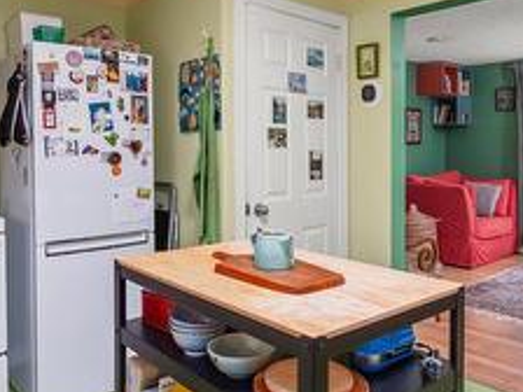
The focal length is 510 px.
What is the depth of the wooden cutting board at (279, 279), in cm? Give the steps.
Edges: (213, 268), (344, 283)
True size ≈ 34.2 cm
Size in pixels = √((344 − 213)² + (283 − 268)²) = 132 px
Depth = focal length × true size ÷ size in pixels = 510 × 34.2 ÷ 132 = 132.1 cm
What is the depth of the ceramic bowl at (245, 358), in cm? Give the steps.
Edges: (206, 352), (275, 352)
True size ≈ 17.3 cm
Size in pixels = 275 − 206 = 69 px
Depth = focal length × true size ÷ size in pixels = 510 × 17.3 ÷ 69 = 127.9 cm
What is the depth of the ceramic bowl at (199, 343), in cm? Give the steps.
Edges: (170, 331), (222, 332)
True size ≈ 14.2 cm
Size in pixels = √((222 − 170)² + (332 − 331)²) = 52 px
Depth = focal length × true size ÷ size in pixels = 510 × 14.2 ÷ 52 = 139.3 cm
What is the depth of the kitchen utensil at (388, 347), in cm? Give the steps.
Edges: (352, 364), (416, 340)
True size ≈ 17.2 cm
Size in pixels = √((416 − 352)² + (364 − 340)²) = 68 px
Depth = focal length × true size ÷ size in pixels = 510 × 17.2 ÷ 68 = 129.0 cm
